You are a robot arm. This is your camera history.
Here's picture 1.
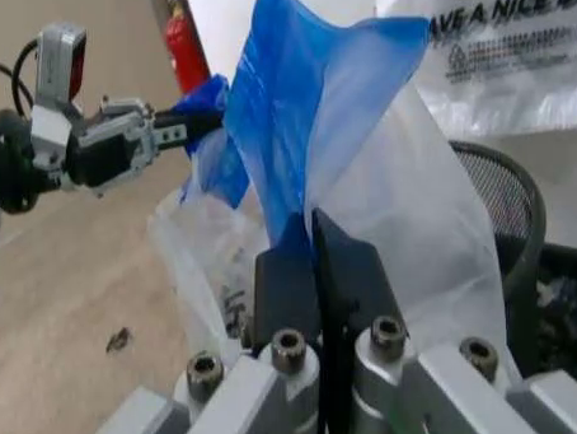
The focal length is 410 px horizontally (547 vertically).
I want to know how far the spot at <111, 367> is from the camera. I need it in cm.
Approximately 84.8 cm
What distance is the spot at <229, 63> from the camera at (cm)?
Approximately 100.0 cm
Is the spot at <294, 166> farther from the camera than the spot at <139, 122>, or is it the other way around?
The spot at <139, 122>
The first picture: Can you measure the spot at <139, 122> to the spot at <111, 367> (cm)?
Approximately 64.3 cm
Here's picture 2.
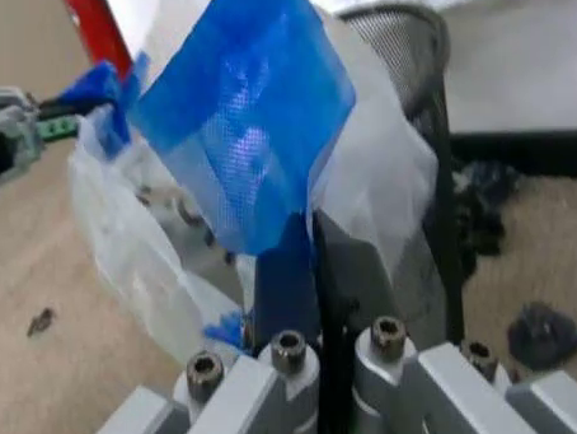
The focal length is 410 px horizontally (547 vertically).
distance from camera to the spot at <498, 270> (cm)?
Approximately 48.4 cm
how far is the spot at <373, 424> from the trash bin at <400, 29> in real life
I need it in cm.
Approximately 28.5 cm
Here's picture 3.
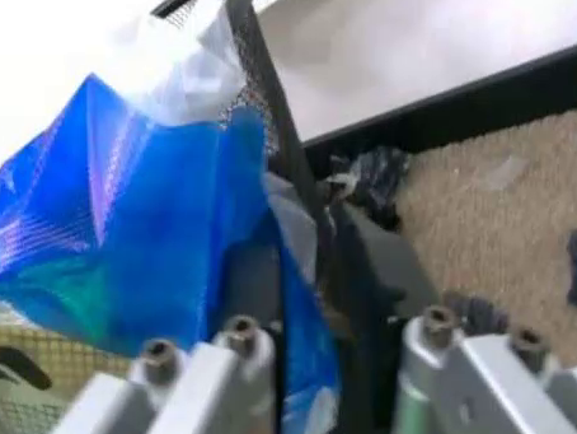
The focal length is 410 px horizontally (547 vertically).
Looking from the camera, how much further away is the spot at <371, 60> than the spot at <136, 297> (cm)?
Approximately 36.4 cm
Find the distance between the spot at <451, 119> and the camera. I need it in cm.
Approximately 46.9 cm
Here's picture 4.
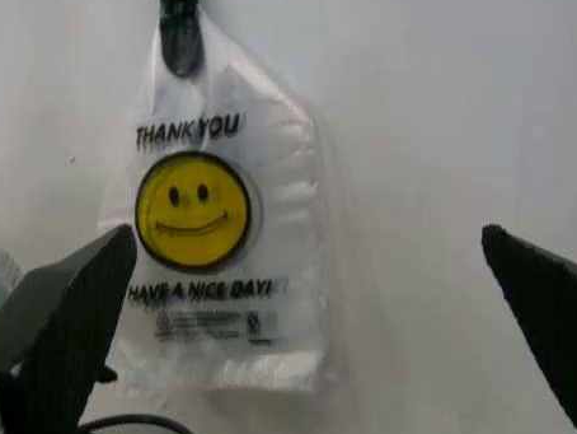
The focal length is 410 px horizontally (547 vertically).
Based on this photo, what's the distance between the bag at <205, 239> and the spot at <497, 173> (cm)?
Approximately 35.1 cm
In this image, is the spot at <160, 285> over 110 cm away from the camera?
Nope
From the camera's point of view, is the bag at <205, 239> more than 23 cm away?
Yep
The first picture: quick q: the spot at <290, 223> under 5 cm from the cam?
Nope
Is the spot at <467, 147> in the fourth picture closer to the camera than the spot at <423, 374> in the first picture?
Nope
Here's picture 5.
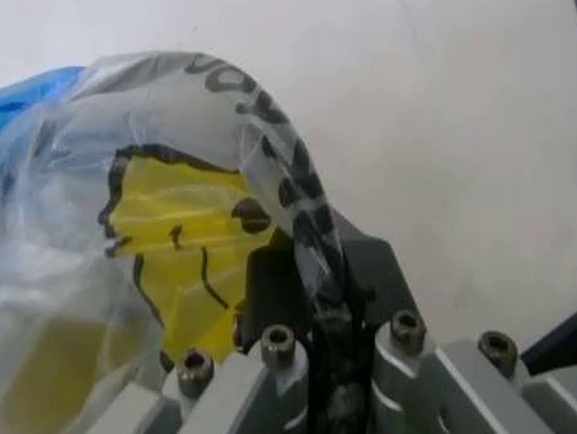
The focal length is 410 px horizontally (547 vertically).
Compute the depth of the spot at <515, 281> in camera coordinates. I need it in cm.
Approximately 45.7 cm
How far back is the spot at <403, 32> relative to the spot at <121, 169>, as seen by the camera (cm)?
Approximately 21.6 cm
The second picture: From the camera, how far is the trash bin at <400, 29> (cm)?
Approximately 32.6 cm
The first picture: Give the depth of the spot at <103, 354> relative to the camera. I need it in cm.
Approximately 89.1 cm
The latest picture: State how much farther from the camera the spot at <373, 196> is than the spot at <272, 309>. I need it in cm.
Approximately 30.7 cm
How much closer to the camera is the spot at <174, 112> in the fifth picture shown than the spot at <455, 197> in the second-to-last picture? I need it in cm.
35.4 cm
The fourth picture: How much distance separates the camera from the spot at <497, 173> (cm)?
Approximately 46.9 cm
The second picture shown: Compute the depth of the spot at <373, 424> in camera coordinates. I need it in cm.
Approximately 8.7 cm
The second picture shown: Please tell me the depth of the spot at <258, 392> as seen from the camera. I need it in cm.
Approximately 7.1 cm
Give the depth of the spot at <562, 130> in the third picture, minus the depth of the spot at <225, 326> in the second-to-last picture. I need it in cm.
-12.8 cm
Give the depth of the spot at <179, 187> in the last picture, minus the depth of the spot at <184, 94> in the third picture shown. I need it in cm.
2.2 cm
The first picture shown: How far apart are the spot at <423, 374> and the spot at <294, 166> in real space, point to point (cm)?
Approximately 6.5 cm
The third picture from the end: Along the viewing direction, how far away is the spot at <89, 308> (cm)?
Approximately 10.6 cm
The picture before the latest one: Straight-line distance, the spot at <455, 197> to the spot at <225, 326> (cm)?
Approximately 30.9 cm
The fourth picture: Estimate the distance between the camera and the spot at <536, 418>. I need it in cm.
Approximately 50.3 cm
